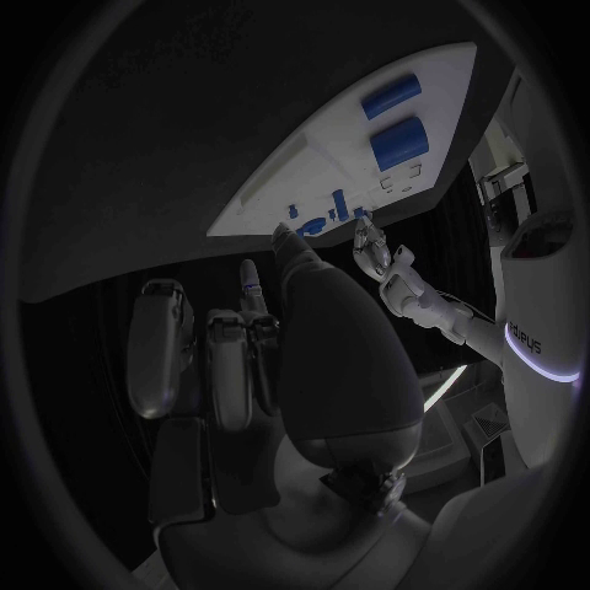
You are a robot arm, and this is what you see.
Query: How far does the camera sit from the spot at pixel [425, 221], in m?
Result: The depth is 1.038 meters.
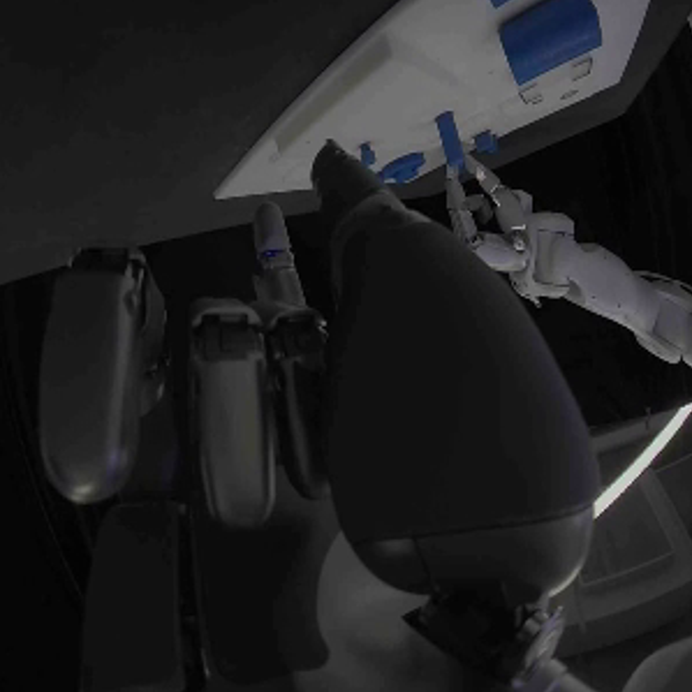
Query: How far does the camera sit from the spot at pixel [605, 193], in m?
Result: The depth is 0.984 meters.
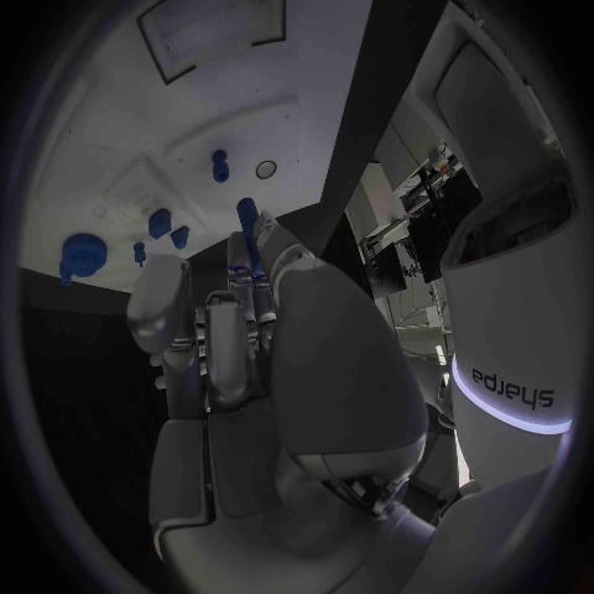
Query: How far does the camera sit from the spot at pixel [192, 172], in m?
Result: The depth is 0.117 meters.
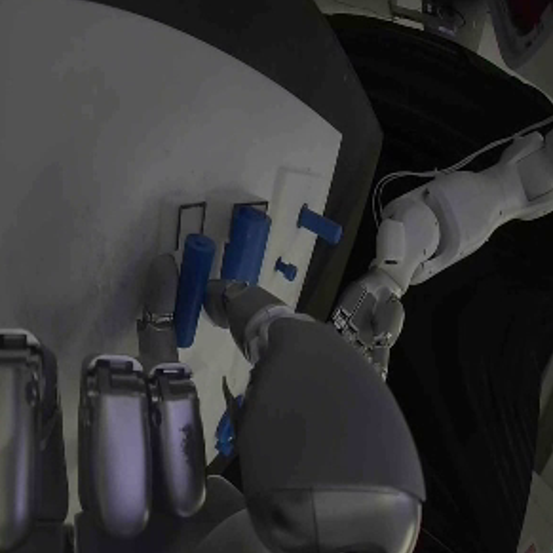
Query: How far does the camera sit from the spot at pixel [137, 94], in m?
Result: The depth is 0.089 meters.
